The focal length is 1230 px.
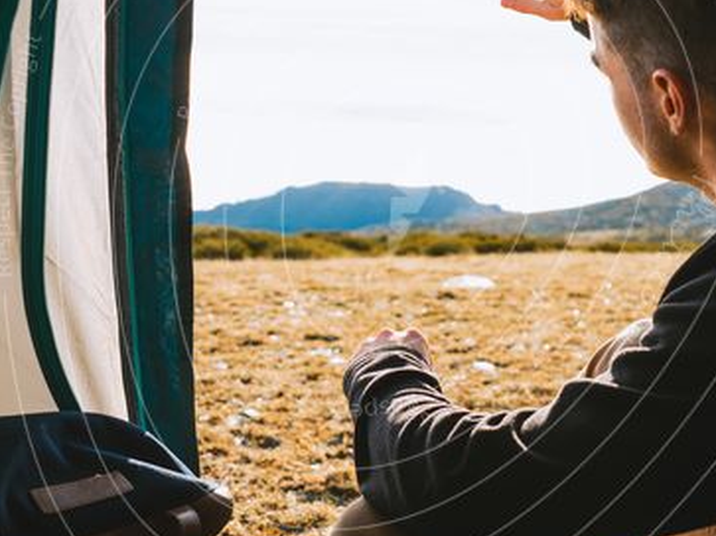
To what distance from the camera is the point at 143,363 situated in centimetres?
202

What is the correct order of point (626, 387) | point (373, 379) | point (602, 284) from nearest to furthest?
point (626, 387)
point (373, 379)
point (602, 284)

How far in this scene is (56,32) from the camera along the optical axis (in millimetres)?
1769

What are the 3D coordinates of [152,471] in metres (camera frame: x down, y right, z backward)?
(0.24, -0.24, -1.48)

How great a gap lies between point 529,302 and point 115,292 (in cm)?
304

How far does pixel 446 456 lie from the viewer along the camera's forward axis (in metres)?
1.22

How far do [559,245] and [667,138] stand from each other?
518 cm

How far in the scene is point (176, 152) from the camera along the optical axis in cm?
199

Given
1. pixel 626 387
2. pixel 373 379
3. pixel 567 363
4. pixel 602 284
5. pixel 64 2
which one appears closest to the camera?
pixel 626 387

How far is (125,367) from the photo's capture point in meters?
2.01

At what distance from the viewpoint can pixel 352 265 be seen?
5928 millimetres

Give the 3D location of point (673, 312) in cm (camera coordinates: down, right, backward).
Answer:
(4, 29, -113)

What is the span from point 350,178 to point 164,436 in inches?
79.3

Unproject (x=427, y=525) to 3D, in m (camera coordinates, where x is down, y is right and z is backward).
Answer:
(0.28, 0.07, -1.32)

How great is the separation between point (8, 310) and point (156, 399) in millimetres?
342

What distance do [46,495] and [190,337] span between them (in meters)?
0.66

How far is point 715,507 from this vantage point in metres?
1.17

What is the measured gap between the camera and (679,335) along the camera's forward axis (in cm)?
112

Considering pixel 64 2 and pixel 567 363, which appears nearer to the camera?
pixel 64 2

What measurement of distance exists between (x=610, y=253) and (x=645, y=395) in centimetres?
516

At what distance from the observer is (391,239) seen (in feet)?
21.2

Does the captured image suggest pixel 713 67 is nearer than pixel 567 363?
Yes

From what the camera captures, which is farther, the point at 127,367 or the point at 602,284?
the point at 602,284
